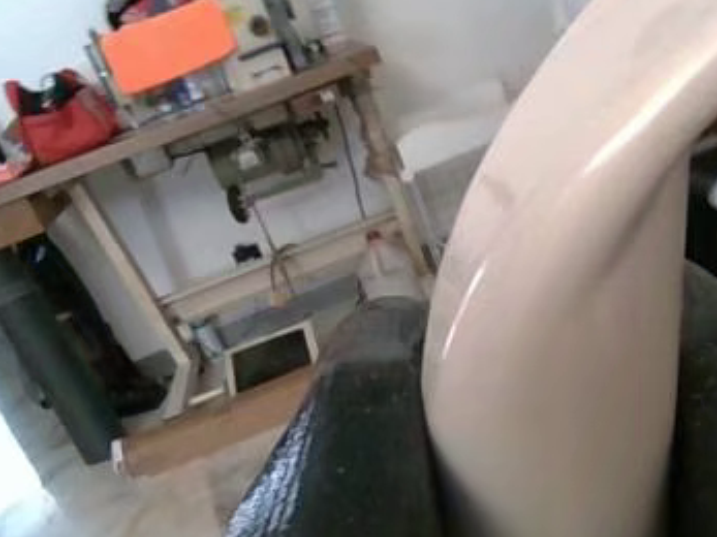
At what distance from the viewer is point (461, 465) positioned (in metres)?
0.062

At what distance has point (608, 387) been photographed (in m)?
0.059

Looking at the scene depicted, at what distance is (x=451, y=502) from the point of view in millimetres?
64

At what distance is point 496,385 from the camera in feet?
0.192

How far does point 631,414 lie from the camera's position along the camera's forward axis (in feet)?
0.198

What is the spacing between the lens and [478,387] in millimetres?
59

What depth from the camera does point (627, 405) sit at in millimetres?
60

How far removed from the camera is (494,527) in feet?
0.209

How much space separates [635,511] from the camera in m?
0.064
